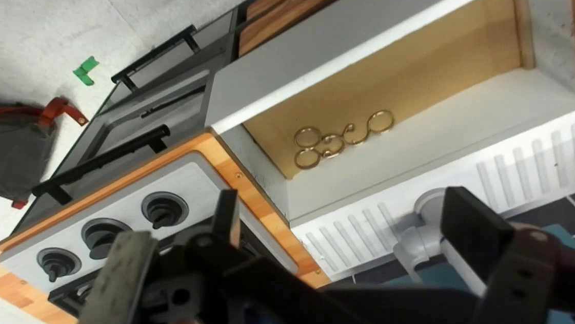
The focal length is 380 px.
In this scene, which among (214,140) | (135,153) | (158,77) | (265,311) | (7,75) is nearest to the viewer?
(265,311)

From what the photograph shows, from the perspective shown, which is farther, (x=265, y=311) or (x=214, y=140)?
(x=214, y=140)

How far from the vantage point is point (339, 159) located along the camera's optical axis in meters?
0.501

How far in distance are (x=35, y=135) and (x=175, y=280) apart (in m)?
1.035

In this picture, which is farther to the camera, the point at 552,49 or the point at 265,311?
the point at 552,49

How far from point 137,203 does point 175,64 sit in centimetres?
45.0

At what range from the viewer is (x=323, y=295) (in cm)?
8.5

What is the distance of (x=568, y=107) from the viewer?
37.6cm

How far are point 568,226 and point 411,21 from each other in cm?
28.2

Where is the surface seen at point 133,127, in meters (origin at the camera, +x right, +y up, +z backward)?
(-0.260, 0.059, -0.629)

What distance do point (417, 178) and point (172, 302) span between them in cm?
34.9

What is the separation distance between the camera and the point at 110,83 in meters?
0.962

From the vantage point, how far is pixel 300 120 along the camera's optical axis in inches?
18.43

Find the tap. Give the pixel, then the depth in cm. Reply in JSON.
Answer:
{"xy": [422, 240], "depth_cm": 38.1}

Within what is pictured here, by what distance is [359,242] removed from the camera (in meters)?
0.461

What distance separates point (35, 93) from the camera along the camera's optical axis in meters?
0.963

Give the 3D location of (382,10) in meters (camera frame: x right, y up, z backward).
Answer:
(0.096, 0.153, -0.383)

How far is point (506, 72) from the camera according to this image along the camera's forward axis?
451 millimetres
